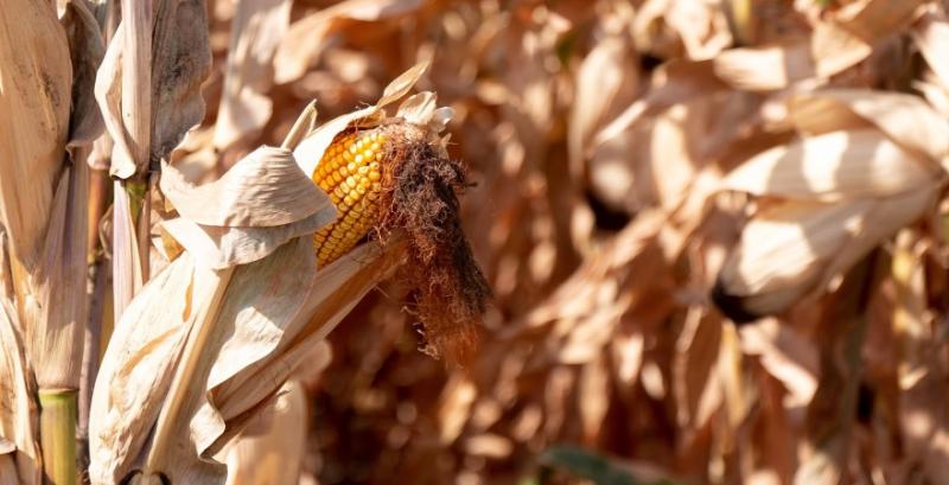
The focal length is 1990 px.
Straight-line distance, the corn cob near (350, 190) to the papery husk near (229, 310): 2.6 in.
From where the picture was taken, the papery husk near (229, 310) is about 30.1 in away.
